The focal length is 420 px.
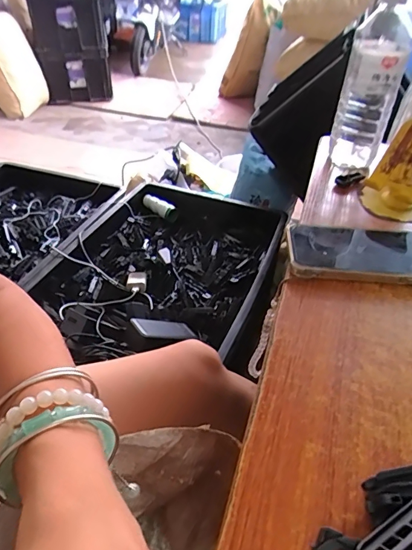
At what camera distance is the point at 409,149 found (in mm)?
497

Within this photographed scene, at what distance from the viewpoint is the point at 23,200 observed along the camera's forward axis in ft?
3.777

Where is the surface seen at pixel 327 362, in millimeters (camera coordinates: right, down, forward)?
(94, 68, 329)

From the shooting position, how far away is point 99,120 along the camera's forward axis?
7.916 ft

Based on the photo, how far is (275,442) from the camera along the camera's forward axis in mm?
272

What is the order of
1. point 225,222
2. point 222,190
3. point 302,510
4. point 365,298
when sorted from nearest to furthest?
point 302,510
point 365,298
point 225,222
point 222,190

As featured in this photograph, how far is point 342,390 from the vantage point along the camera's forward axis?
30.9 cm

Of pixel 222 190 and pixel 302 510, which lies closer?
pixel 302 510

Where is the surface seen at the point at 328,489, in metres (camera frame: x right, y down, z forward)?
(0.073, 0.128, 0.251)

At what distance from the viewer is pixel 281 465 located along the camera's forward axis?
0.855 feet

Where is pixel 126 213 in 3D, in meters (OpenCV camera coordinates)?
(-0.205, -0.157, 1.084)

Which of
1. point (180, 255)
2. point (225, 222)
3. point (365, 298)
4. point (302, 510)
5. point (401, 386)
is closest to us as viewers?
point (302, 510)

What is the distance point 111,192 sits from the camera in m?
1.121

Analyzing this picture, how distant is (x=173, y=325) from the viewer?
2.477 feet

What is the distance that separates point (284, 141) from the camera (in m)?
0.961

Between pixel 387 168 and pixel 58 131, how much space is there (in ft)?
7.181

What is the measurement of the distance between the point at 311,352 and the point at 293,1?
5.974 feet

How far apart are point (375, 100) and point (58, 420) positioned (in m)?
0.554

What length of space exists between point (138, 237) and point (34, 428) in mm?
881

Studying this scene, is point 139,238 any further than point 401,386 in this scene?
Yes

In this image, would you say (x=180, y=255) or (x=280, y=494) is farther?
(x=180, y=255)

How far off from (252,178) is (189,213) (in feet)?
0.677

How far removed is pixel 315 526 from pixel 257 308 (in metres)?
0.925
